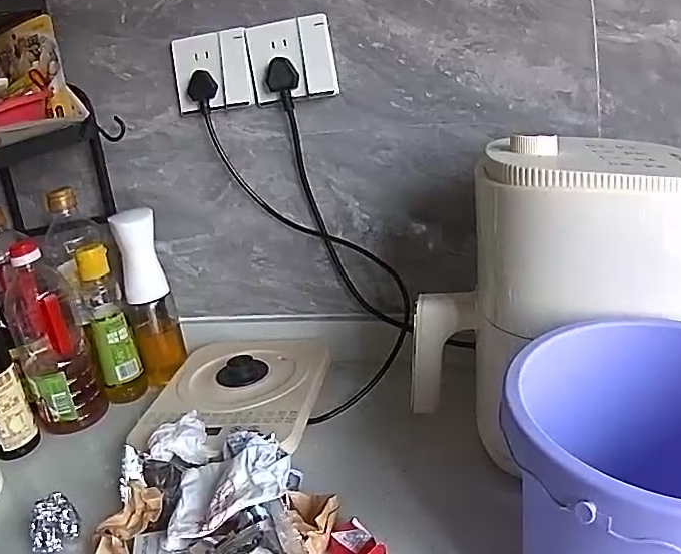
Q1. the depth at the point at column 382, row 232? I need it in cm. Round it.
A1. About 66 cm.

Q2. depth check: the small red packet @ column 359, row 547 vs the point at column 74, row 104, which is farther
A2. The point at column 74, row 104.

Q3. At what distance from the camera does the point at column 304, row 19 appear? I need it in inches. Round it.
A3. About 23 in.

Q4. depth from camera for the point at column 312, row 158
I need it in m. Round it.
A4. About 0.65 m.

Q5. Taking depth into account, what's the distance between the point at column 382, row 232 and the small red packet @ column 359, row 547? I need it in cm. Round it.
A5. About 35 cm.

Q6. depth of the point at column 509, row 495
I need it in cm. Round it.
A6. About 46 cm.

